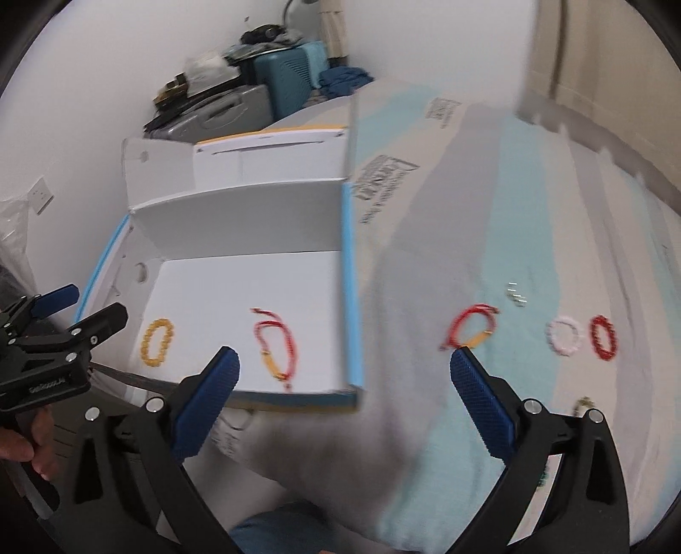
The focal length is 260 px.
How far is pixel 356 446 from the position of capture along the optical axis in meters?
0.23

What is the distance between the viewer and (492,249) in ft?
1.25

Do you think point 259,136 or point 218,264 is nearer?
point 218,264

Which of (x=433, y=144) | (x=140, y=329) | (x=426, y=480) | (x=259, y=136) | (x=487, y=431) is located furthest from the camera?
(x=433, y=144)

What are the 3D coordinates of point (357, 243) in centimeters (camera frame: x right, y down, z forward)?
(1.5, -5.0, 38.9)

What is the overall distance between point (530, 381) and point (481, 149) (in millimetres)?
639

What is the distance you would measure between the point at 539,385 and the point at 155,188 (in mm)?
652

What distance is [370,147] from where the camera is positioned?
0.61 metres

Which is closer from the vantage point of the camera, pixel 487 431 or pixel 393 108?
pixel 487 431

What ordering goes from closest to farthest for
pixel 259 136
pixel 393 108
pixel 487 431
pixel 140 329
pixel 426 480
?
1. pixel 487 431
2. pixel 426 480
3. pixel 140 329
4. pixel 259 136
5. pixel 393 108

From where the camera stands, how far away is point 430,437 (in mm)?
228

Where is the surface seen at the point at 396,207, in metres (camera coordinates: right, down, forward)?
(0.084, -0.123, 0.444)

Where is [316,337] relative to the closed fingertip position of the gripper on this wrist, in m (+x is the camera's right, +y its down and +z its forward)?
(-0.037, 0.033, 0.172)

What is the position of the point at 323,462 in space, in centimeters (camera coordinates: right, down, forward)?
(-2.5, 18.8, 21.9)

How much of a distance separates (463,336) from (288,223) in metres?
0.27

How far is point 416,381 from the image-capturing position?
26.7cm

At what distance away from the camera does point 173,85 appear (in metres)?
0.55

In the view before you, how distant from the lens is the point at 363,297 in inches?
13.18

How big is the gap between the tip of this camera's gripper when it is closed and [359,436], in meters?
0.17

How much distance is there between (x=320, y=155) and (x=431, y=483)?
556 mm

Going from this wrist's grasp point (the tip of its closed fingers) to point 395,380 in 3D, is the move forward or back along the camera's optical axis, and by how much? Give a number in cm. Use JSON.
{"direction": "forward", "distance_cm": 14.0}

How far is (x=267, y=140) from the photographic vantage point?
46.6 cm

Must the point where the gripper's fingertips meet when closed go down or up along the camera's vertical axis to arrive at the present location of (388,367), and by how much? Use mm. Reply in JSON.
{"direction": "down", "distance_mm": 63}

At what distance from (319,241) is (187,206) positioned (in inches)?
7.66

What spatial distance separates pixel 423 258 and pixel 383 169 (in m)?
0.27

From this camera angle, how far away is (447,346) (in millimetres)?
287

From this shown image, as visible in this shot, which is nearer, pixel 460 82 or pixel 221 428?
pixel 221 428
